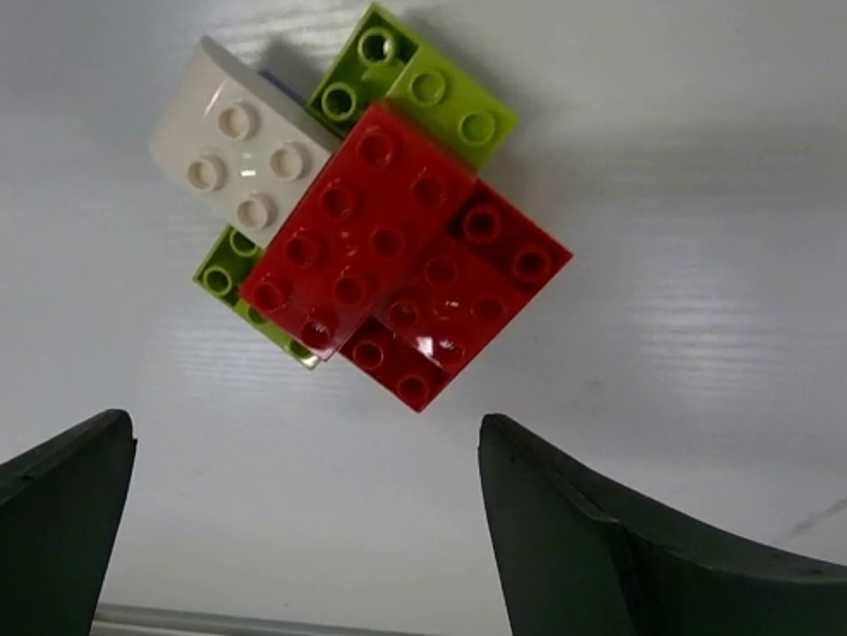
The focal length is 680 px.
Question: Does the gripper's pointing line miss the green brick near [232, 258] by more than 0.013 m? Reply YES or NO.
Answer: YES.

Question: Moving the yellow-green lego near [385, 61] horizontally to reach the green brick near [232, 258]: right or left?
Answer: Left.

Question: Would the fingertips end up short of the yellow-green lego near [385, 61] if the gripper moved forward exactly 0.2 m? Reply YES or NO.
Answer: NO.

